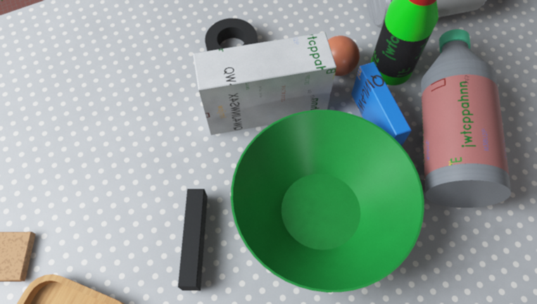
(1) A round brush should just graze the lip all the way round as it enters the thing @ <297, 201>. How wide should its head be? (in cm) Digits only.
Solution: 15.9
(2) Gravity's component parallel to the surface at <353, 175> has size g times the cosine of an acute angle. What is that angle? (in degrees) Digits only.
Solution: 42
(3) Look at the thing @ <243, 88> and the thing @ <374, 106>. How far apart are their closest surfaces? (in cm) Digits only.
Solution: 3.3
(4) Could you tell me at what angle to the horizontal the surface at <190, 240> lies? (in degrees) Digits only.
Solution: 0
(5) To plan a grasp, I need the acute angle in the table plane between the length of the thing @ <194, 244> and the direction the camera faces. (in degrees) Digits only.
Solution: 2
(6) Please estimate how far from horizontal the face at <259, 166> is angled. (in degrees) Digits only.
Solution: 49
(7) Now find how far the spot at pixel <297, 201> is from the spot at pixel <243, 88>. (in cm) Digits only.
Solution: 11.8
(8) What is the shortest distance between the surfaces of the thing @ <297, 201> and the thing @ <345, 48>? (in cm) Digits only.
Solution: 7.3
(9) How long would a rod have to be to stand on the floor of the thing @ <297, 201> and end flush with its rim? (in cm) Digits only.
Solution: 4.9
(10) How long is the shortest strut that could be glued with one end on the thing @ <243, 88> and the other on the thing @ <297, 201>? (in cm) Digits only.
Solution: 2.1
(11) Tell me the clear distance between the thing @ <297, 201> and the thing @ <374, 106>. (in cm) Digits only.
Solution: 0.6
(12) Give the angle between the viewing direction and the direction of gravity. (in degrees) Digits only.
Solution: 25
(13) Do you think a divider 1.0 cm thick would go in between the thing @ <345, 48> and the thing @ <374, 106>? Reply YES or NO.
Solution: YES
